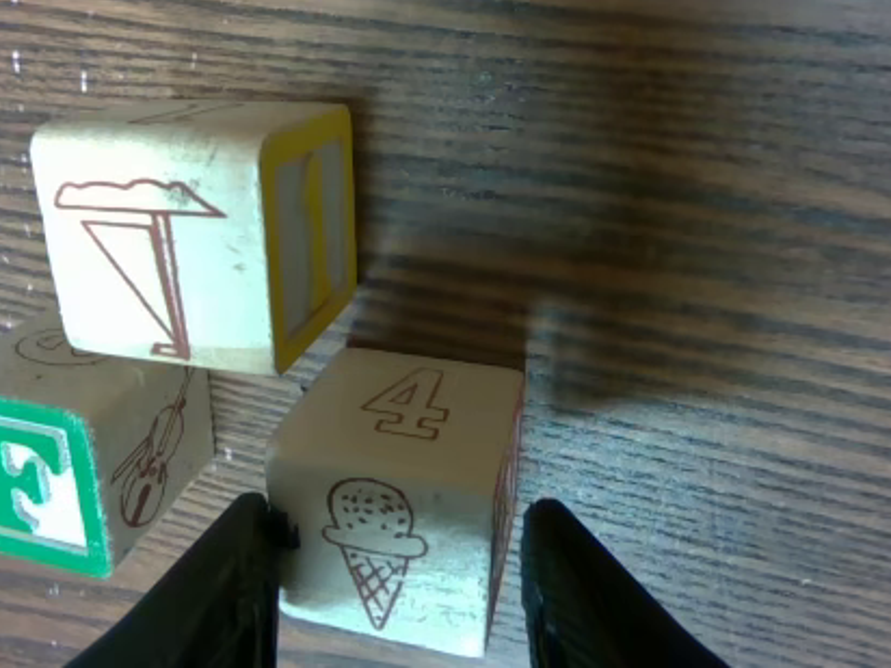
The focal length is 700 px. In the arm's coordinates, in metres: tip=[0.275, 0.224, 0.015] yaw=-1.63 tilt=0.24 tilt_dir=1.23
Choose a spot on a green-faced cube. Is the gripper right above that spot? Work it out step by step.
Green-faced cube: at (68, 429)
Spot straight below the gripper: (418, 533)
Gap right in the image ≈ -0.049 m
Gap up in the image ≈ 0.012 m
Image right, in the arm's axes = (cos(yaw), sin(yaw)) = (cos(-1.63), sin(-1.63)) = (-0.059, -0.998)
Image up, in the arm's axes = (-sin(yaw), cos(yaw)) = (0.998, -0.059)
Move = gap right × image right + gap up × image up = -0.049 × (-0.059, -0.998) + 0.012 × (0.998, -0.059) = (0.015, 0.048) m
Goal = tip + move = (0.275, 0.224) + (0.015, 0.048) = (0.290, 0.272) m
Length of the move = √(0.015² + 0.048²) = 0.050 m
Lined up (within 0.02 m)? 0.050 ≥ 0.02, so no
